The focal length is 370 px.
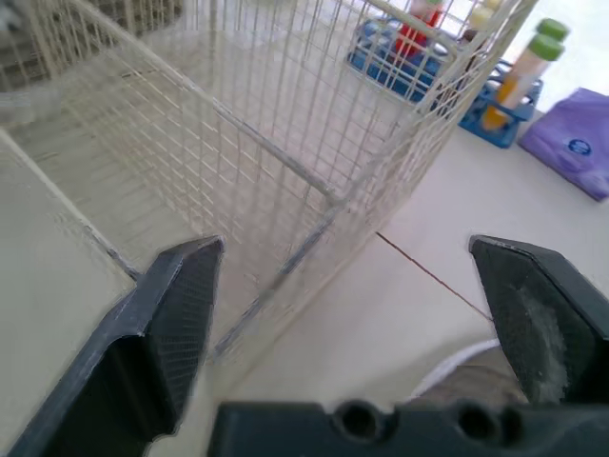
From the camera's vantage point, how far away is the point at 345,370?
244mm

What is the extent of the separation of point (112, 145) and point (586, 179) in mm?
492

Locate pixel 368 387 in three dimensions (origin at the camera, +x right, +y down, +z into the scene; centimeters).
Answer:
(4.2, 10.4, 24.0)

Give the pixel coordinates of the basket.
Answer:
(239,125)

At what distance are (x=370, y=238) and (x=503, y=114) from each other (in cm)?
24.8

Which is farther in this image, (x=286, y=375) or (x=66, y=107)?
(x=66, y=107)

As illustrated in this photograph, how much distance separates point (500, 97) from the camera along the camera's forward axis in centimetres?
41.6

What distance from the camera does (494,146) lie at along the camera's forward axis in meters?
0.446

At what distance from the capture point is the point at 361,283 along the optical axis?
0.944 ft

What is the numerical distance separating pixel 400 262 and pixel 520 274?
0.233 metres

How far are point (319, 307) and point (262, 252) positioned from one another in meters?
0.059

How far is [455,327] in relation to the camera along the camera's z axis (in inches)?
11.00

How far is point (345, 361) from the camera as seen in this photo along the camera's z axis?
248mm

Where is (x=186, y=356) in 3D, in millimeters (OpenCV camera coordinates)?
(-23, 26, 74)

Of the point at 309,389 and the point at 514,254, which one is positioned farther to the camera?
the point at 309,389

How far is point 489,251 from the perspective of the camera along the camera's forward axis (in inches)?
3.62

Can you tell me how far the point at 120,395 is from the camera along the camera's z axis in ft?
0.197
